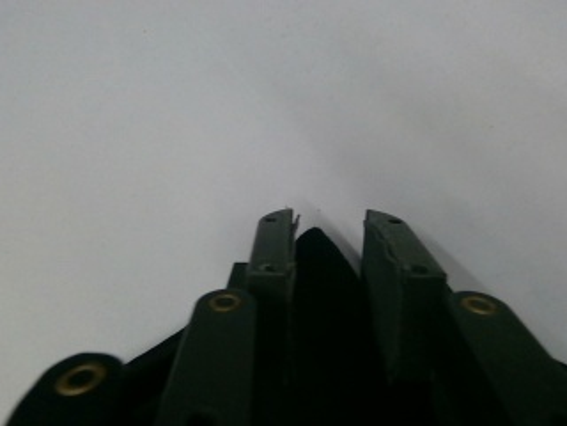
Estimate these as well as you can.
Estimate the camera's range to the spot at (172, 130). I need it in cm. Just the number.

14.3

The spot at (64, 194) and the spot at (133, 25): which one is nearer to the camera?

spot at (64, 194)

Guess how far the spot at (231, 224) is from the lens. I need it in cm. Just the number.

12.5

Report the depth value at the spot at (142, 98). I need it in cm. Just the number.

15.2

